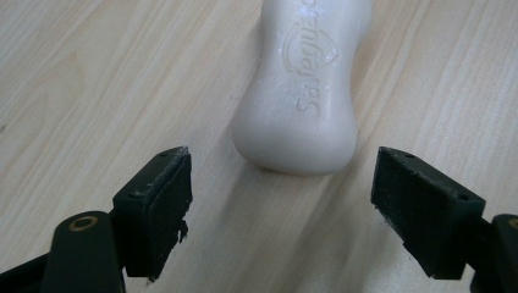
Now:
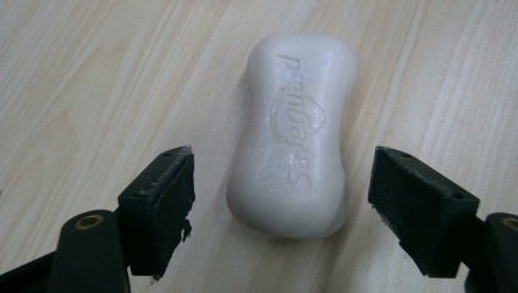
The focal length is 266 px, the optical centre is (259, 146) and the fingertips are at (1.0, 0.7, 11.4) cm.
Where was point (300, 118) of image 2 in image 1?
[312, 51]
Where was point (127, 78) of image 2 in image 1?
[139, 24]
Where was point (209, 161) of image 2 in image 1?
[216, 104]
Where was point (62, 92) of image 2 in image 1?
[73, 34]
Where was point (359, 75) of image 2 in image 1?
[372, 29]
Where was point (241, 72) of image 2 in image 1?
[254, 22]
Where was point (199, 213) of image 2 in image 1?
[203, 154]
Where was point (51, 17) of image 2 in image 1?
out of view
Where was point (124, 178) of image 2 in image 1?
[129, 118]
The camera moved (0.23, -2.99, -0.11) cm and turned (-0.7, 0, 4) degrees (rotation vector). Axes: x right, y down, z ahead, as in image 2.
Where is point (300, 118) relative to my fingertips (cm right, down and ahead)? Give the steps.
In image 1: (312, 51)
Lens distortion: small
Corrected for the turn = (312, 51) rotated by (0.7, 0, -4) degrees = (305, 44)
Shift in y = 44 − 118 = -74 px
Pixels from centre = 44 − 146 = -102 px
Depth = (focal length × move down − pixels from centre × move ahead) ÷ shift = (266 × (-2.99) − (-102) × (-0.11)) ÷ (-74) = (-795.34 − 11.22) ÷ (-74) = -806.56 ÷ (-74) = 10.9 cm
Right of the camera = (x − centre x) × depth ÷ focal length = (300 − 259) × 10.9 ÷ 266 = 1.7 cm
Down from the camera = (y − centre y) × depth ÷ focal length = (118 − 146) × 10.9 ÷ 266 = -1.1 cm
Offset = (right, down, depth) − fingertips = (1.7, -1.1, 10.9) − (1.0, 0.7, 11.4) = (0.7, -1.8, -0.5) cm
Between the fingers? no
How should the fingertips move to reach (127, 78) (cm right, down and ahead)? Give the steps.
In image 1: (139, 24)
Lens distortion: small
Corrected for the turn = (139, 24) rotated by (0.7, 0, -4) degrees = (130, 29)
Shift in y = 29 − 78 = -49 px
Pixels from centre = 29 − 146 = -117 px
Depth = (focal length × move down − pixels from centre × move ahead) ÷ shift = (266 × (-2.99) − (-117) × (-0.11)) ÷ (-49) = (-795.34 − 12.87) ÷ (-49) = -808.21 ÷ (-49) = 16.5 cm
Right of the camera = (x − centre x) × depth ÷ focal length = (127 − 259) × 16.5 ÷ 266 = -8.2 cm
Down from the camera = (y − centre y) × depth ÷ focal length = (78 − 146) × 16.5 ÷ 266 = -4.2 cm
Offset = (right, down, depth) − fingertips = (-8.2, -4.2, 16.5) − (1.0, 0.7, 11.4) = (-9.2, -4.9, 5.1) cm
Between the fingers? no
